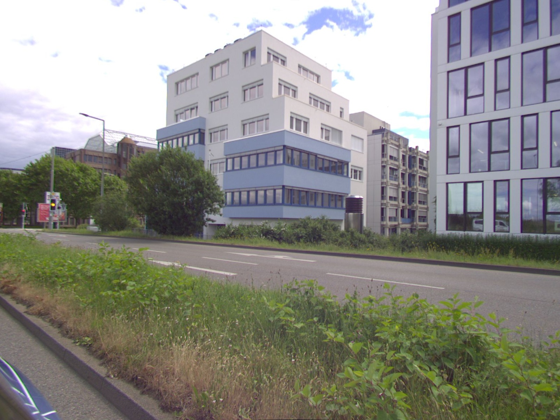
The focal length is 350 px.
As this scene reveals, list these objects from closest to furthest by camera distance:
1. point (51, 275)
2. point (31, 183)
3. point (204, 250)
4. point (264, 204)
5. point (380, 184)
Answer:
point (51, 275), point (204, 250), point (264, 204), point (380, 184), point (31, 183)

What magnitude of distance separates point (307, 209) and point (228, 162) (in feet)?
34.4

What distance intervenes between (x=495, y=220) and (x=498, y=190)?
173 centimetres

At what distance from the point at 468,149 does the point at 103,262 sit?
20755mm

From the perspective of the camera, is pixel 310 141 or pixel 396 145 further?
pixel 396 145

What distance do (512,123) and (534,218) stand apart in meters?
5.38

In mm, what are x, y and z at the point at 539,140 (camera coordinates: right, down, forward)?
(14143, -3659, 18340)

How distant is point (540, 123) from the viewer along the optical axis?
18335mm

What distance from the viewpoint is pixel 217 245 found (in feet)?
59.4

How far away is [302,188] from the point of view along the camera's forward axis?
34.0 metres

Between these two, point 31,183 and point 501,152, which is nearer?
point 501,152

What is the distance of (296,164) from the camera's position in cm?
3773

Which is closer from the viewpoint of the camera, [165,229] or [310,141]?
[165,229]

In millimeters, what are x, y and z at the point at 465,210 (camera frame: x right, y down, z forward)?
(11413, 40, 20976)

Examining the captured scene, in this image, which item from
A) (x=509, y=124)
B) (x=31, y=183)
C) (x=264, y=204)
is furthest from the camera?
(x=31, y=183)

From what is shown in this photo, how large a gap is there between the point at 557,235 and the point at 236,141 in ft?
92.8

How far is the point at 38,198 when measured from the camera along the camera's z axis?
6893 cm

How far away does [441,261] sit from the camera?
10392mm

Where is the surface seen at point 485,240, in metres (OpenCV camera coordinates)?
(11.57, 1.65, 19.07)

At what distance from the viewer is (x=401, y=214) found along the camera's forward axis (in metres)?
71.8

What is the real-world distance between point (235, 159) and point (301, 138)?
341 inches

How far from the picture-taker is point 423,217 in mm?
73396

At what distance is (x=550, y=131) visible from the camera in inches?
711
